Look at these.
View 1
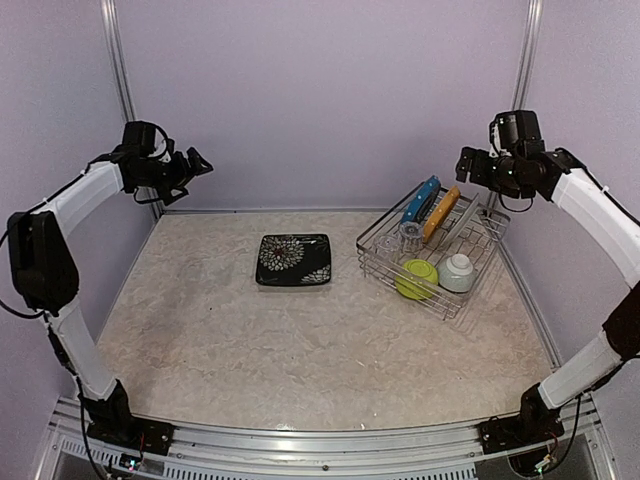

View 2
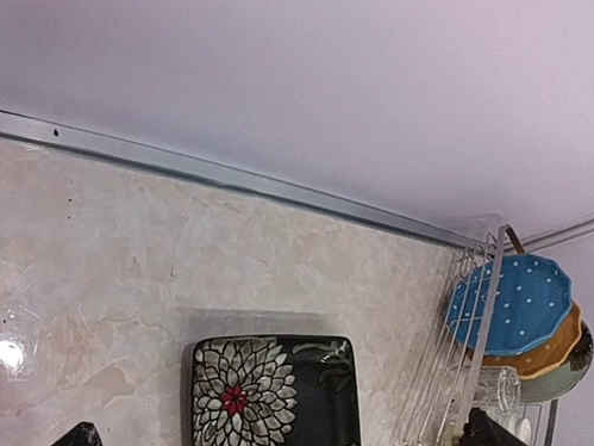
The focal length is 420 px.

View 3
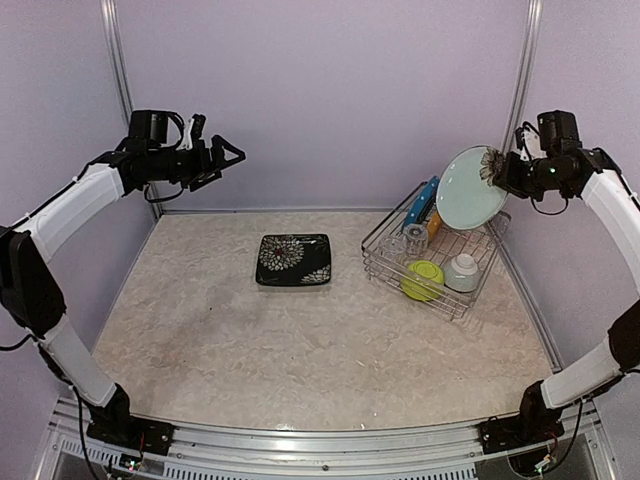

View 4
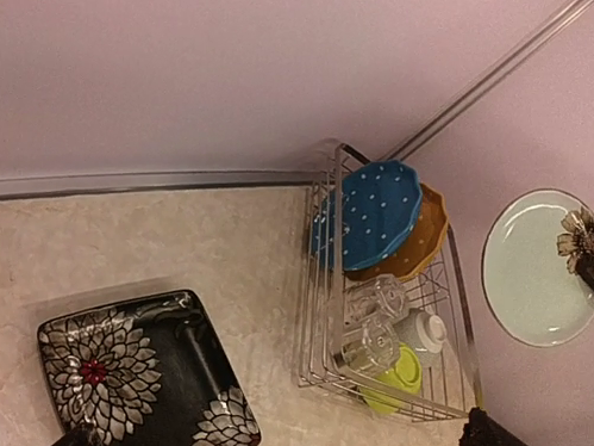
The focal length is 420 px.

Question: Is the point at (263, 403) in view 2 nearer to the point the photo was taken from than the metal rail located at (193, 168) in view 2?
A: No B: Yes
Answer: B

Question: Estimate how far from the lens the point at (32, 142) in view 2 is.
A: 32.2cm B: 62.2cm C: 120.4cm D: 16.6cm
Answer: A

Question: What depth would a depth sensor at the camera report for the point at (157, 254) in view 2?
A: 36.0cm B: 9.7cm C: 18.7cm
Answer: A

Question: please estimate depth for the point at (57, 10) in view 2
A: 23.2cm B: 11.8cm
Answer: A

